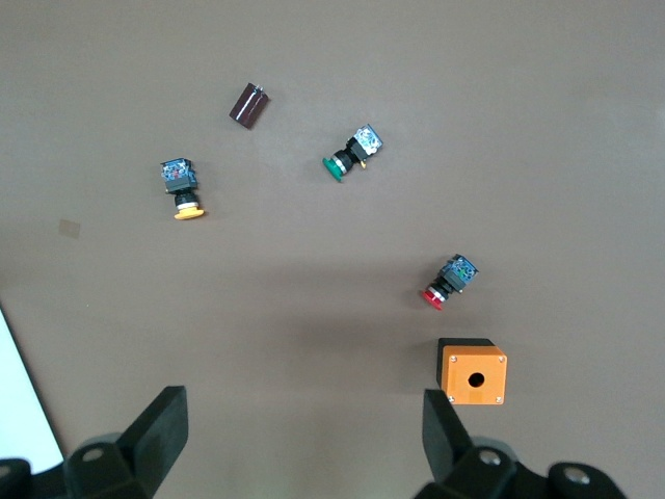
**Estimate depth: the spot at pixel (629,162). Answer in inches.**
Approx. 21.5 inches

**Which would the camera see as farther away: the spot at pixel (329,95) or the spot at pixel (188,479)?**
The spot at pixel (188,479)

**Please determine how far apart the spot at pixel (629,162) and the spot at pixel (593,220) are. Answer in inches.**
Approx. 3.5 inches

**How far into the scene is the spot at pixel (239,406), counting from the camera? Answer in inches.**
Approx. 24.3 inches

